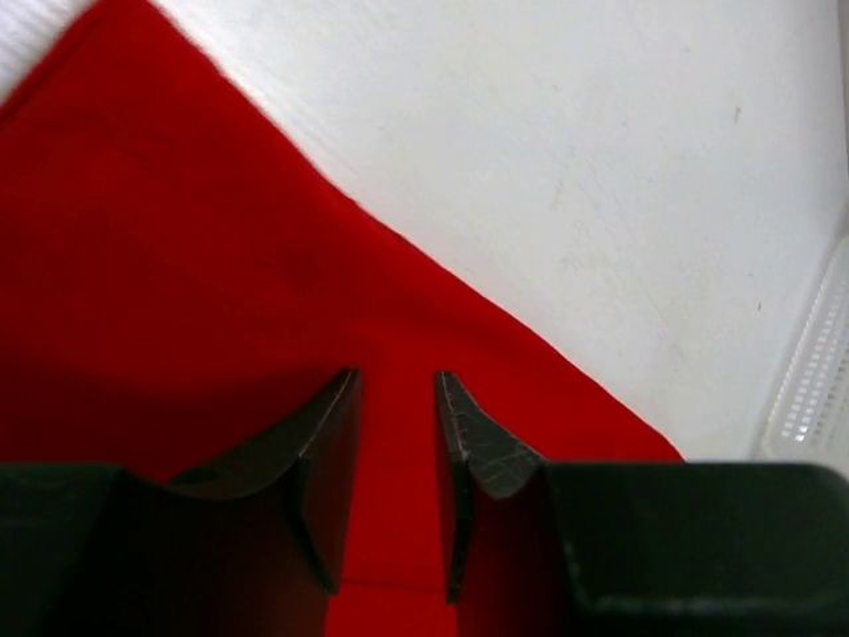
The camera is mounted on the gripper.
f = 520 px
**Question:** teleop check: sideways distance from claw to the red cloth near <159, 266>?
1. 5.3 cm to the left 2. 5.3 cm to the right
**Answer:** 1

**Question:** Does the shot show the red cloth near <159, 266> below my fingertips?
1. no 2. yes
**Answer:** 1

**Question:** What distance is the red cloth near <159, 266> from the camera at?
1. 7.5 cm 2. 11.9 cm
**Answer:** 2

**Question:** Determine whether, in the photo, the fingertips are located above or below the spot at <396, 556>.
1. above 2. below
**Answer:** 1

